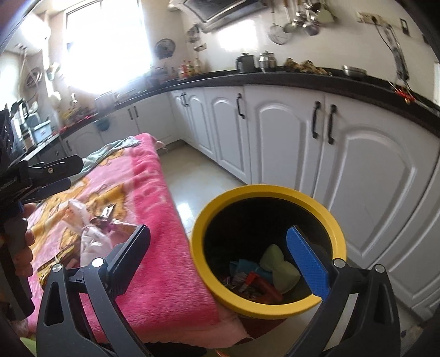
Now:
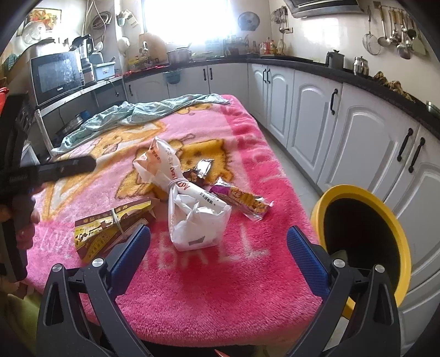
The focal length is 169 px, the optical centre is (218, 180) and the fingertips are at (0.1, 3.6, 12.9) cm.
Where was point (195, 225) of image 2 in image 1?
[92, 254]
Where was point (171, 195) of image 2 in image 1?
[81, 238]
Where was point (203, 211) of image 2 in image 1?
[93, 245]
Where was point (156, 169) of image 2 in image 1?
[73, 222]
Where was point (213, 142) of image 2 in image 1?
[116, 188]
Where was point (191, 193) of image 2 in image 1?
[90, 234]
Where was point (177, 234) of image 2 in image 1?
[83, 262]
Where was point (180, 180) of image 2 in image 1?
[86, 226]
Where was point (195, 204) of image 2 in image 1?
[91, 241]
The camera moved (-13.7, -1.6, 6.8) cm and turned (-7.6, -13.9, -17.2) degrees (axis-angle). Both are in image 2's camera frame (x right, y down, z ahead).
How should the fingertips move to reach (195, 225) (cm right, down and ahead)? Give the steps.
Match in image 1: (92, 254)
Lens distortion: too large to triangulate
Depth ≈ 16.3 cm
Right of the camera ≈ -2.4 cm
Down from the camera ≈ 4.5 cm
Offset = (right, down, depth) - fingertips = (-2.4, 4.5, 16.3) - (0.1, 3.6, 12.9) = (-2.5, 0.9, 3.4) cm
Between the fingers? no
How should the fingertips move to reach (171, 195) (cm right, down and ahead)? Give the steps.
Match in image 1: (81, 238)
Lens distortion: too large to triangulate
Depth ≈ 20.0 cm
Right of the camera ≈ -5.8 cm
Down from the camera ≈ 1.8 cm
Offset = (right, down, depth) - fingertips = (-5.8, 1.8, 20.0) - (0.1, 3.6, 12.9) = (-5.9, -1.8, 7.1) cm
Between the fingers? no
